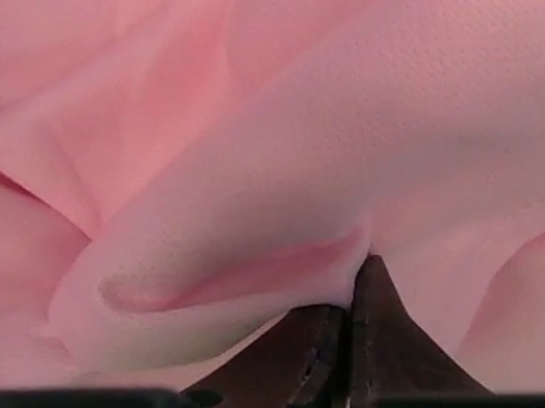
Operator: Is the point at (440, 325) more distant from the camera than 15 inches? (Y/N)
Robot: N
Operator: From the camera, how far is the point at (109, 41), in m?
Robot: about 0.179 meters
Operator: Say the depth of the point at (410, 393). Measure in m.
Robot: about 0.075 meters
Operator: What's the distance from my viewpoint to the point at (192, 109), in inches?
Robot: about 6.9 inches
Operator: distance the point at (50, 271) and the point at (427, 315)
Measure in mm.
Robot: about 96 millimeters
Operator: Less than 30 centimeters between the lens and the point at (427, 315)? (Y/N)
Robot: Y
